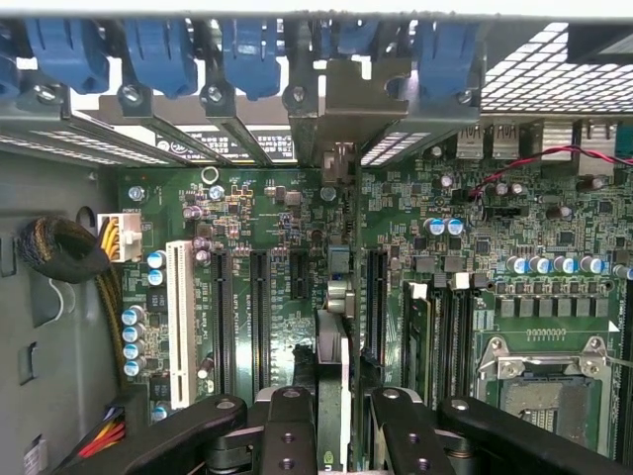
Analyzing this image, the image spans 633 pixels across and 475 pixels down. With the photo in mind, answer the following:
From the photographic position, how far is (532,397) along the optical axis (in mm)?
213

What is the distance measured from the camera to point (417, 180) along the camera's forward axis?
206mm

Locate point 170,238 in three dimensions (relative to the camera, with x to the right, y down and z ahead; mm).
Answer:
(-76, -2, 204)

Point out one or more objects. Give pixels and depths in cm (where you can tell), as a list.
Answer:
- blue latches (159, 50): 7.9 cm
- motherboard (268, 228): 20.6 cm
- processor socket (539, 387): 21.3 cm
- gpu (333, 298)

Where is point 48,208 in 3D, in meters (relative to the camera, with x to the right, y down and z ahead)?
(-0.111, -0.014, 0.160)

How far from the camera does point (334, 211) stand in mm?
206

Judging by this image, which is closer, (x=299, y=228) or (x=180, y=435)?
(x=180, y=435)

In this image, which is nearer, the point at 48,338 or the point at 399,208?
the point at 48,338

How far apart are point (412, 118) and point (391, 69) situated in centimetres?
1.3

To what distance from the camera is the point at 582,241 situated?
0.210 m

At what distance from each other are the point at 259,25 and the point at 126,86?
0.038 metres

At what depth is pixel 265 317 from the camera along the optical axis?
209 mm

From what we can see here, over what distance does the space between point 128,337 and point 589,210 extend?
0.837 feet

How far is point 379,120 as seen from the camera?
10.0 cm

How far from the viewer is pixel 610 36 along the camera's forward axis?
0.221 ft

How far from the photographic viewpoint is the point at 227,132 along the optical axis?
116mm

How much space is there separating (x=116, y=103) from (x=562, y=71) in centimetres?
12.9
